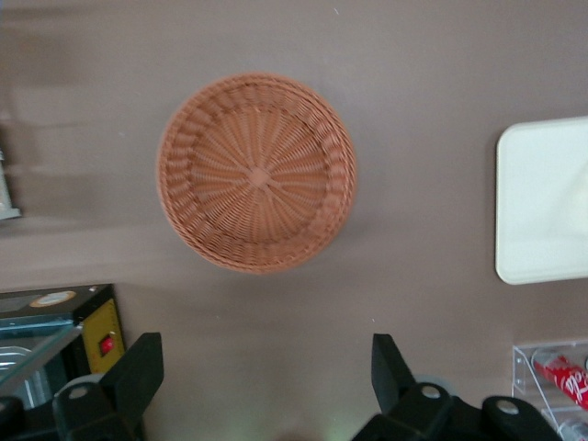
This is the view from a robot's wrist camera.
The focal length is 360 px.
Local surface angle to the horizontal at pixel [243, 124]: 1 degree
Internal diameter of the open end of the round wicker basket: 27.7 centimetres
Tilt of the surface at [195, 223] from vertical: 31 degrees
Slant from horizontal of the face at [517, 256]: 1 degree
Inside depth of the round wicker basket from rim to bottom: 4.7 centimetres
